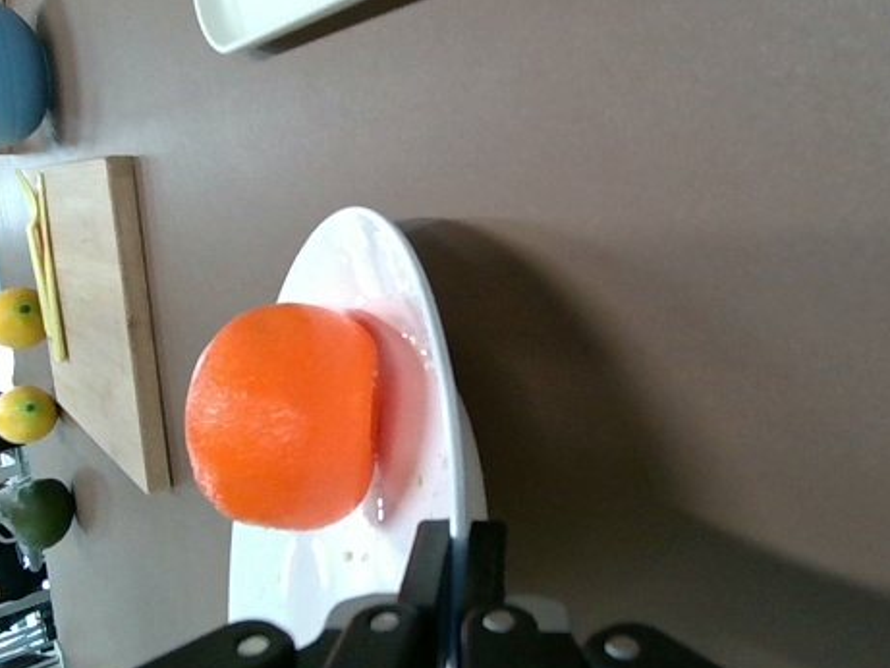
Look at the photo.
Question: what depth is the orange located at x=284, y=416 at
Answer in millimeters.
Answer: 209 mm

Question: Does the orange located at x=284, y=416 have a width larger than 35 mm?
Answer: yes

